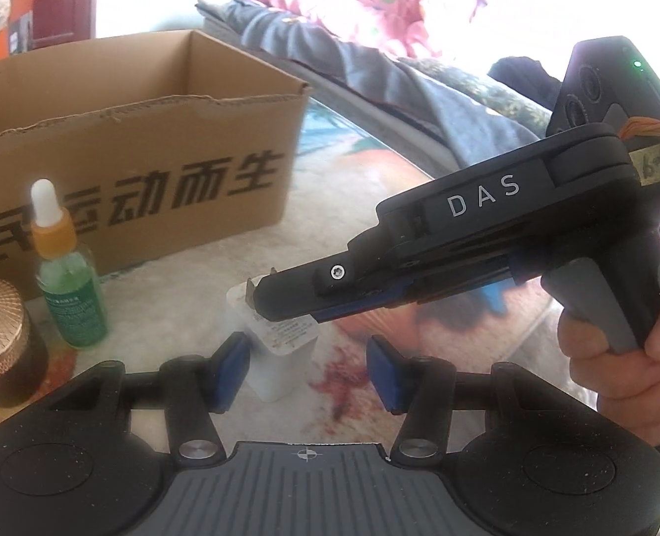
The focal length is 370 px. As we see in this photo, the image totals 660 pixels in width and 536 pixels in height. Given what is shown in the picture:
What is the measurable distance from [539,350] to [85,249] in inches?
11.83

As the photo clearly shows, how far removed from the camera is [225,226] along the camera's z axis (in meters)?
0.243

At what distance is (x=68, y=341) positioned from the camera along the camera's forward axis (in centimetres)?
15.8

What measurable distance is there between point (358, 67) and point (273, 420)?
0.568 metres

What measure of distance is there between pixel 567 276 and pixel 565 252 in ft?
0.038

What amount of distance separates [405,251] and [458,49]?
78.9 cm

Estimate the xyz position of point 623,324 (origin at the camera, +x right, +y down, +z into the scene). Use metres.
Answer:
(0.103, 0.021, 0.099)

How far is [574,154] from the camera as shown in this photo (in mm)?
79

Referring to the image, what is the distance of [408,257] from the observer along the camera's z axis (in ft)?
0.327

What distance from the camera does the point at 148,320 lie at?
0.190 m

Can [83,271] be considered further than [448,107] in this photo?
No

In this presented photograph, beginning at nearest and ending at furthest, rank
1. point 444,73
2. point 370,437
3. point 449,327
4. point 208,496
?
1. point 208,496
2. point 370,437
3. point 449,327
4. point 444,73

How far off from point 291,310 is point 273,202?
0.453 ft

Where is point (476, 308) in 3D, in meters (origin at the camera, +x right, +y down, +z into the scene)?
(0.110, 0.031, 0.263)

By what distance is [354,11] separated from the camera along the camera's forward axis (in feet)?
2.480

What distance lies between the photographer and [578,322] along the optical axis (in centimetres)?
11.9

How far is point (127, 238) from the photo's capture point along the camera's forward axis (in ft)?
0.640

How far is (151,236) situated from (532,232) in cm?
20.0

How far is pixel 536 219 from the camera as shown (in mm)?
89

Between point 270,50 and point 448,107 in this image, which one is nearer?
point 448,107

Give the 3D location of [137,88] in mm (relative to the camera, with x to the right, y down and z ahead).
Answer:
(-192, -179, 305)

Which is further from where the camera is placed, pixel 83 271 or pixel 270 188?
pixel 270 188

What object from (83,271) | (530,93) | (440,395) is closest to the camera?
(440,395)
